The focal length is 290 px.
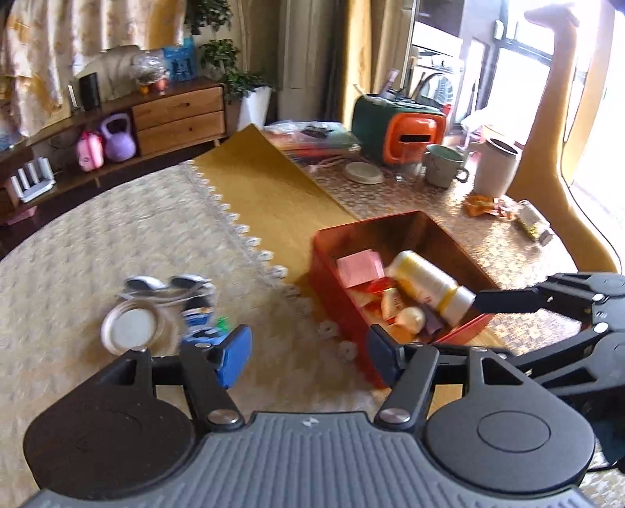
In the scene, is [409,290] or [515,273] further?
[515,273]

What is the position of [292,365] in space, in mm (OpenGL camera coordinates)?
(-17, -108, -288)

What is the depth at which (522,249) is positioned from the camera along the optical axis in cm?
46.3

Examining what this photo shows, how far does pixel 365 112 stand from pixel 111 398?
0.661 meters

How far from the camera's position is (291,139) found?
596 millimetres

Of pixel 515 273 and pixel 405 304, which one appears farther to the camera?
pixel 515 273

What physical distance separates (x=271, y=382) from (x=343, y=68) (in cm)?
162.8

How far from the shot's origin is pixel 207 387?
7.1cm

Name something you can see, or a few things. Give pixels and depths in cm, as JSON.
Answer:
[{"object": "bench", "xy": [78, 242], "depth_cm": 39.2}, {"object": "red tin tray", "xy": [332, 289], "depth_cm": 31.1}, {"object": "round white lid", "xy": [131, 326], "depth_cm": 27.9}]

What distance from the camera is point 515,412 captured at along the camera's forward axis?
0.166 feet

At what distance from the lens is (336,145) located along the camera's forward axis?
24.00 inches

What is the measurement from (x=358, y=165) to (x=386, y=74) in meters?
1.294

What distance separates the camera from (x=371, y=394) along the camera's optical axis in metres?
0.267

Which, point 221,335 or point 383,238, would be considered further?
point 383,238

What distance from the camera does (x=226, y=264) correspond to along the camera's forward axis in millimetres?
384

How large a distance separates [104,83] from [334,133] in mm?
1590

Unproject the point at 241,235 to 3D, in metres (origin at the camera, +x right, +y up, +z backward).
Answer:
(-0.102, 0.038, -0.428)

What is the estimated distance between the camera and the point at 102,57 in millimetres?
1046
